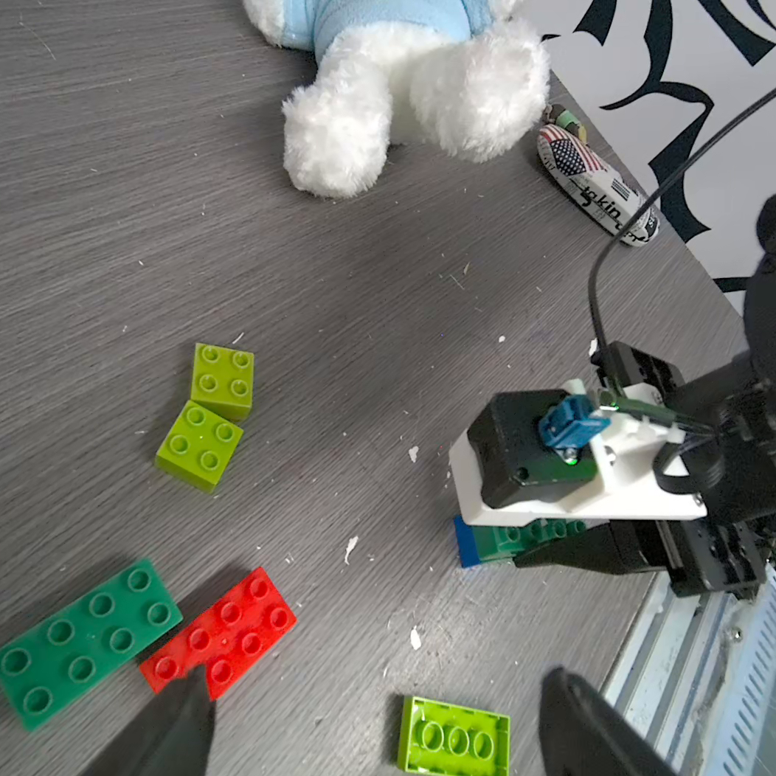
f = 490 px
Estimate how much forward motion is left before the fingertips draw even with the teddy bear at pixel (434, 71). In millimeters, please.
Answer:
Still 329 millimeters.
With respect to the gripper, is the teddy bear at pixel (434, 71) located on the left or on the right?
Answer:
I'm going with right.
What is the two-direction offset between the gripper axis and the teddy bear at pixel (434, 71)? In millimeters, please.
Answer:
Go 45 millimeters right and 136 millimeters up.
